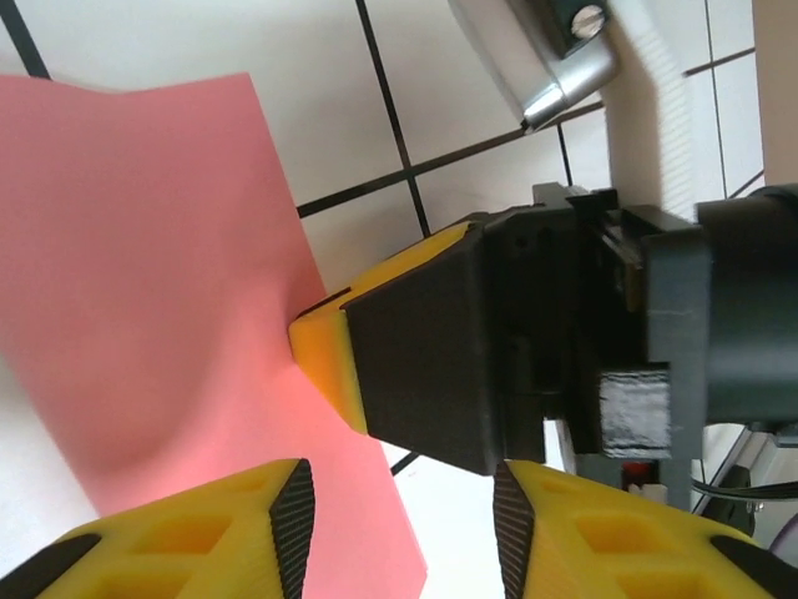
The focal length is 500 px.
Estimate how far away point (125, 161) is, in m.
0.124
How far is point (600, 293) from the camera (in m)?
0.110
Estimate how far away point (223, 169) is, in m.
0.140
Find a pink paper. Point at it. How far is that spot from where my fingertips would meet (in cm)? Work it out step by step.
Where the fingertips would meet: pixel (404, 482), depth ≈ 9.4 cm
Pink paper: pixel (158, 273), depth ≈ 13.1 cm
Forward = object depth − fingertip depth = 13.1 − 9.4 = 3.7 cm
Right of the fingertips ≈ -6.5 cm
Down from the fingertips ≈ -4.2 cm
Straight-line distance = √(forward² + right² + down²) = √(3.7² + (-6.5)² + (-4.2)²) = 8.6 cm
